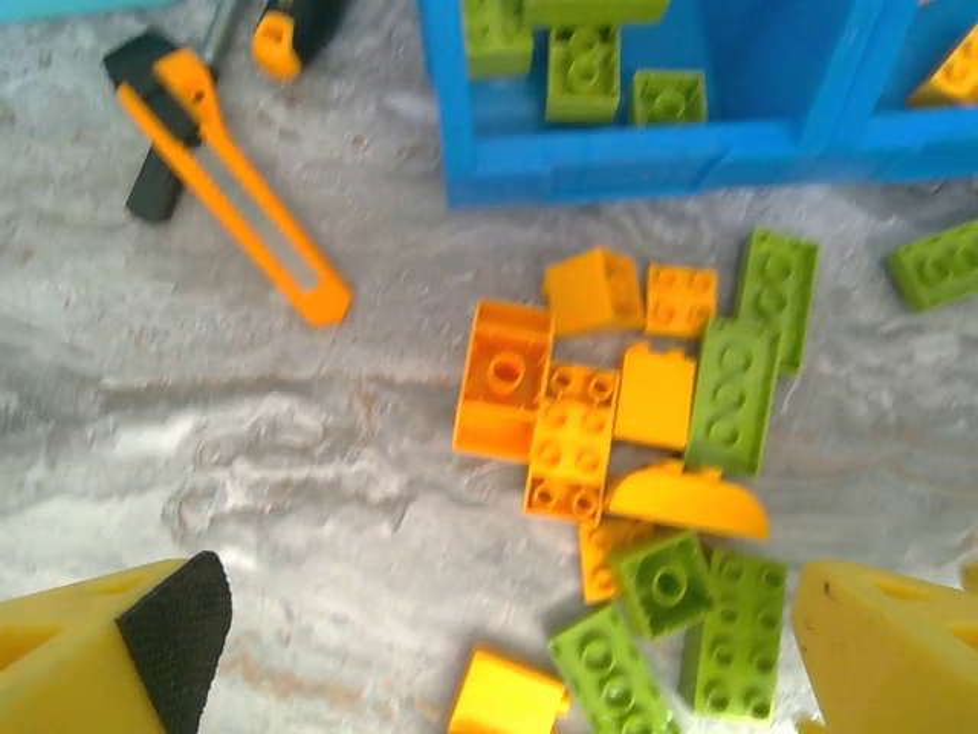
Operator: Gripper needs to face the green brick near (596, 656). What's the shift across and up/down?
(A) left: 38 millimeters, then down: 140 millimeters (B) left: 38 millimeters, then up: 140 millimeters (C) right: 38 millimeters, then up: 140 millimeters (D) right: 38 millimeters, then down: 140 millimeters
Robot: (D)
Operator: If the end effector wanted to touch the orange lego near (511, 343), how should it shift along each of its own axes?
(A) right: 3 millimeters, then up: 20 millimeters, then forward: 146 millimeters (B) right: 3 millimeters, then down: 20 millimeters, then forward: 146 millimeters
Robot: (B)
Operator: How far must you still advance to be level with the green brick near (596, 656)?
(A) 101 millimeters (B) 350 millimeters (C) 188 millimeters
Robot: (A)
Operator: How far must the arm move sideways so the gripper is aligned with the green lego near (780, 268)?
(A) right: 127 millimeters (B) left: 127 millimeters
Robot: (A)
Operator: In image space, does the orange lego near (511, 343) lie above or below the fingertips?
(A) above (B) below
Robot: (A)
